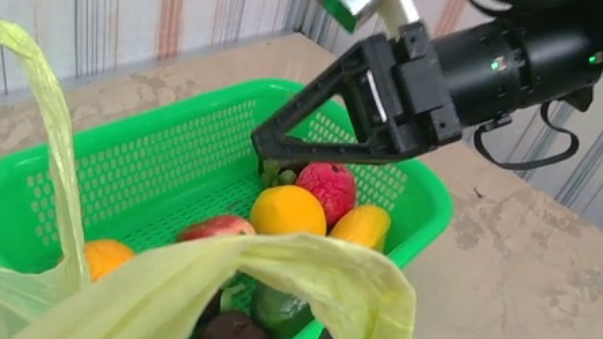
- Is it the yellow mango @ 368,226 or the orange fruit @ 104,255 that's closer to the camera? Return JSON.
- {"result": "orange fruit"}
